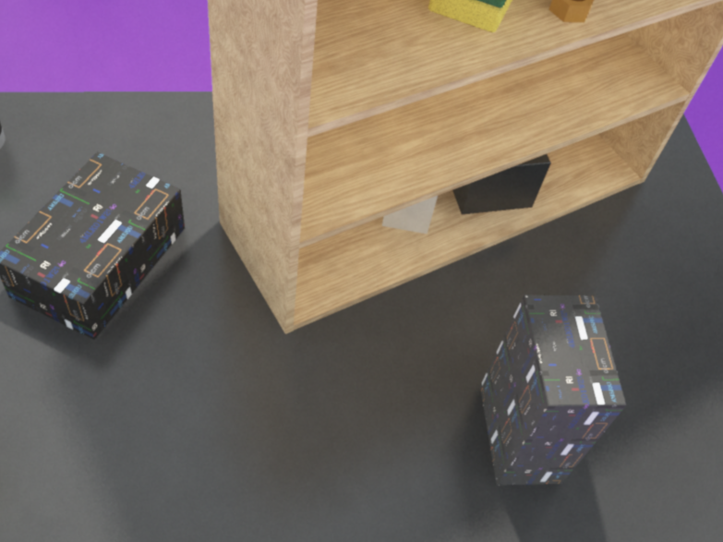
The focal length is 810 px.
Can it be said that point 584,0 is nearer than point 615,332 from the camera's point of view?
Yes

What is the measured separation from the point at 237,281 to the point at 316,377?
0.443 feet

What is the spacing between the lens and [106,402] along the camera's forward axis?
0.738 metres

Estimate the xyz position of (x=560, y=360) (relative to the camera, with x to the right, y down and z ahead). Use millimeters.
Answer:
(154, 69, 626)

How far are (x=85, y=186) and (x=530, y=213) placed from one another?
477 millimetres

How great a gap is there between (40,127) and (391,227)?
0.417 m

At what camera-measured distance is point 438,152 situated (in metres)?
0.769

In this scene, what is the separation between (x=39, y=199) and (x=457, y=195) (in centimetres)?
45.3

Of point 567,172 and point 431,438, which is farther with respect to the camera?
point 567,172

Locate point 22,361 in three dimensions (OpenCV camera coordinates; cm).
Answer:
(-31.4, 8.4, 75.3)

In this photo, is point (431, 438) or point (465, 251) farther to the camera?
point (465, 251)

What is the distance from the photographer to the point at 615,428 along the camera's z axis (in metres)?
0.778

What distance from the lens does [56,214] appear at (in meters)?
0.776

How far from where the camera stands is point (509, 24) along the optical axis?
2.221 feet

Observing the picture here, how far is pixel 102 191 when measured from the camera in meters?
0.798

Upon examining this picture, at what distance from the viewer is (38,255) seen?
747 mm

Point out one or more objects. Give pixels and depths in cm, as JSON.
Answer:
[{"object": "box", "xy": [91, 245], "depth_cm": 75.9}, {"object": "nut", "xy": [572, 6], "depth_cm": 67.4}]

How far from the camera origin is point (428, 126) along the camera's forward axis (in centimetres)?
78.8
